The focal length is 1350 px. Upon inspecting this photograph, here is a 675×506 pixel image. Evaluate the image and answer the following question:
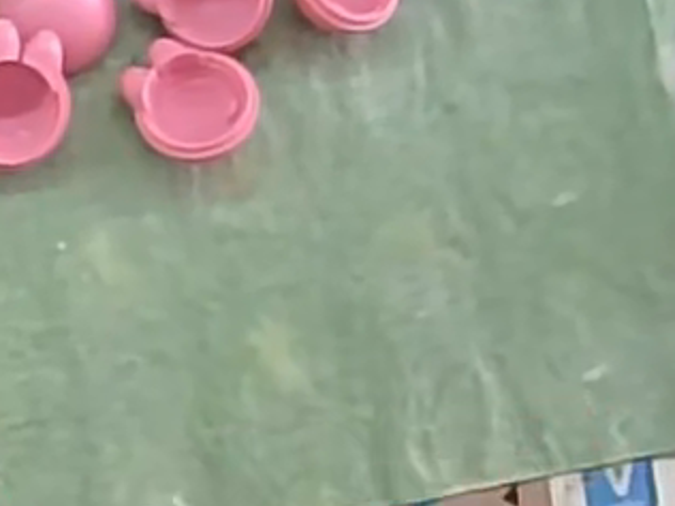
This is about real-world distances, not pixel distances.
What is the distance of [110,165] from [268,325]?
0.187 ft

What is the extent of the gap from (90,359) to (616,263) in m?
0.14

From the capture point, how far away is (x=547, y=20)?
1.197 feet

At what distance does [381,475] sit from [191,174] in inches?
3.58

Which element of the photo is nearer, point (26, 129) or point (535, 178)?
point (26, 129)

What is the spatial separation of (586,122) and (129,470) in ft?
0.49

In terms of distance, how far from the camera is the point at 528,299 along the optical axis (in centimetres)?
36.1

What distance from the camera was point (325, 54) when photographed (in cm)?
35.2

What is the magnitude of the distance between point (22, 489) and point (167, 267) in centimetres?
6.6

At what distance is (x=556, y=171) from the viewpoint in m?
0.36

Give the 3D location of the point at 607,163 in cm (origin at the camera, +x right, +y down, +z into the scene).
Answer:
(7.1, -2.3, 36.6)

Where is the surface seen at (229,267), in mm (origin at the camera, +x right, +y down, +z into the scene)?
(-27, 4, 343)

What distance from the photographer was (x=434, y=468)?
350 millimetres

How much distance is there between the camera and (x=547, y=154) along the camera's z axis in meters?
0.36

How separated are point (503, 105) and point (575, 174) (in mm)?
26

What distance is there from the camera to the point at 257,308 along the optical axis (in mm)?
344

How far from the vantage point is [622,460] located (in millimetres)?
363

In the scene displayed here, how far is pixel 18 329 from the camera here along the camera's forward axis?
12.99 inches

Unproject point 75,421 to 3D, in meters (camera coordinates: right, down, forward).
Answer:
(-0.065, 0.042, 0.331)
